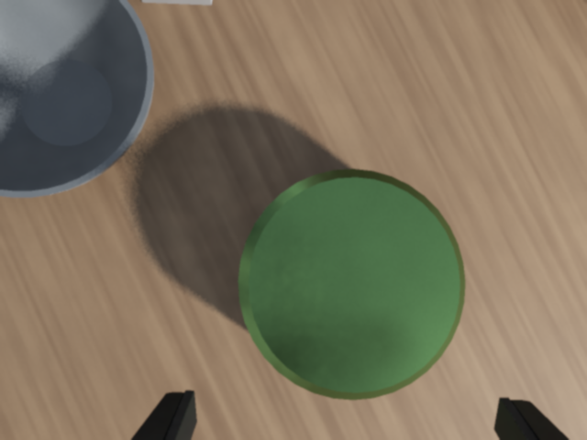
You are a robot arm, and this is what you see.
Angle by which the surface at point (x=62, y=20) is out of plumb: 46 degrees
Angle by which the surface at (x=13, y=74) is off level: 38 degrees
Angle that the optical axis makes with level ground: 85 degrees
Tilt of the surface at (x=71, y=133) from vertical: 90 degrees
